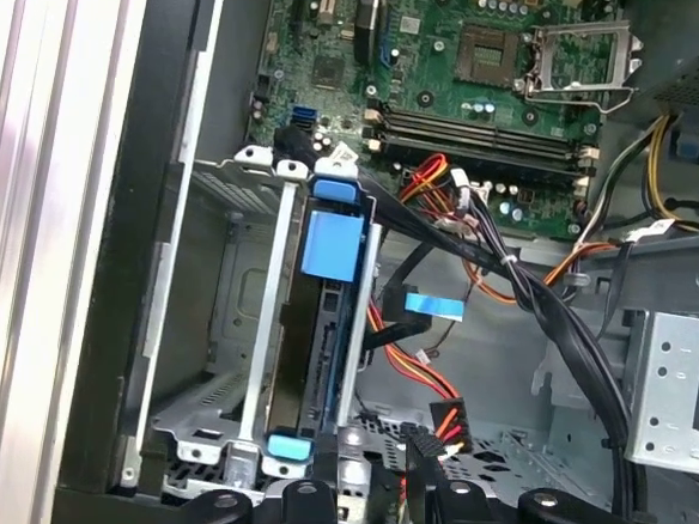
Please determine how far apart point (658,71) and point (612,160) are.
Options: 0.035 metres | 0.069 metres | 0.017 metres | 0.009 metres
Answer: 0.069 metres
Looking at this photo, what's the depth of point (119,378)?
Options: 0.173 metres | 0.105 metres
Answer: 0.173 metres
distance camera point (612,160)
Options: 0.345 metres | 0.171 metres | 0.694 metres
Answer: 0.345 metres
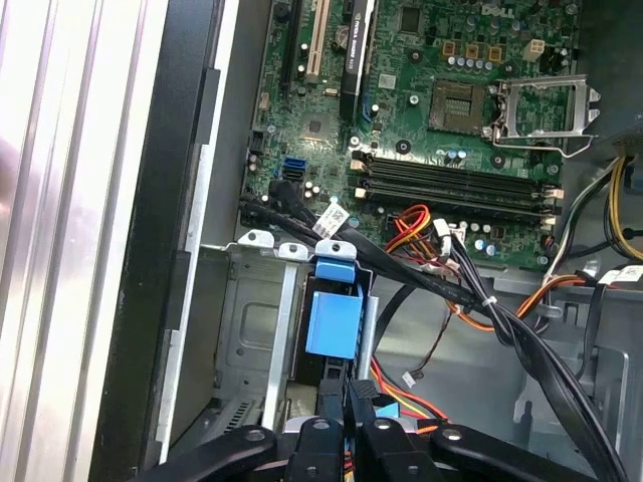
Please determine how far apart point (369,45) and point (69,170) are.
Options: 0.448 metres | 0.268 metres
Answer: 0.268 metres
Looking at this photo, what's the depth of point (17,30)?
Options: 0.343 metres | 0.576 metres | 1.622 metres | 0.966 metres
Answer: 0.343 metres
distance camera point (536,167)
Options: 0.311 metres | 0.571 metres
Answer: 0.311 metres
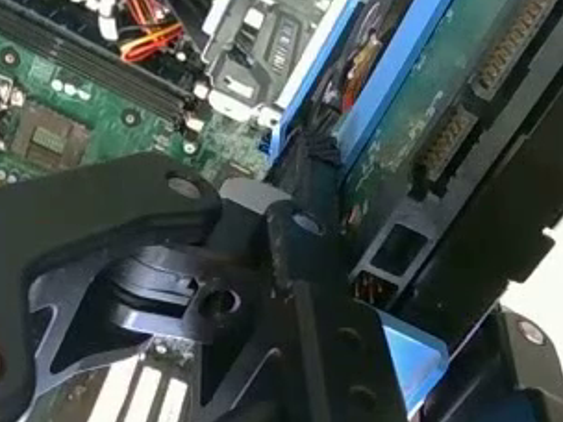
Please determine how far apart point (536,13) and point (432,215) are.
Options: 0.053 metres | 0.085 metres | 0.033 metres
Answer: 0.033 metres
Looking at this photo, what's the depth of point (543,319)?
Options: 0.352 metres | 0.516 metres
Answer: 0.516 metres
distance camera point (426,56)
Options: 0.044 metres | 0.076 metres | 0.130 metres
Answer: 0.130 metres
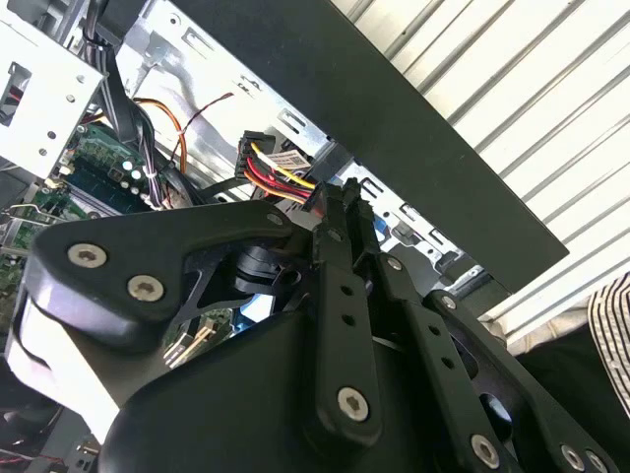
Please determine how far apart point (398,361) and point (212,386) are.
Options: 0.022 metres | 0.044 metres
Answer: 0.044 metres
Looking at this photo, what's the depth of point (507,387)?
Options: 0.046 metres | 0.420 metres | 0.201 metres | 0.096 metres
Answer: 0.096 metres
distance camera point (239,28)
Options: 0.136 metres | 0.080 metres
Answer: 0.136 metres
